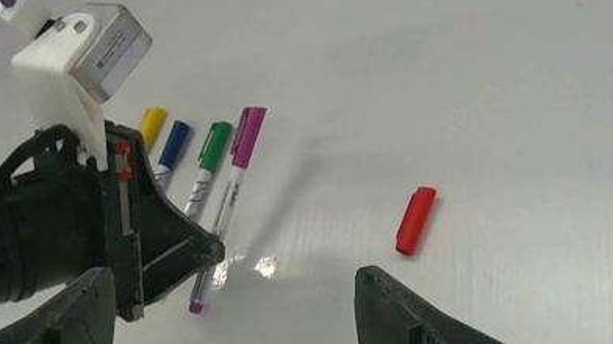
Q: Looking from the camera, should the label 'the yellow-ended pen at (154,119) is on the right of the purple-capped pen at (247,132)' be rejected?
A: Yes
Q: If the purple-capped pen at (247,132) got shoved toward the yellow-ended pen at (154,119), would it move to the right from the camera's view?
A: No
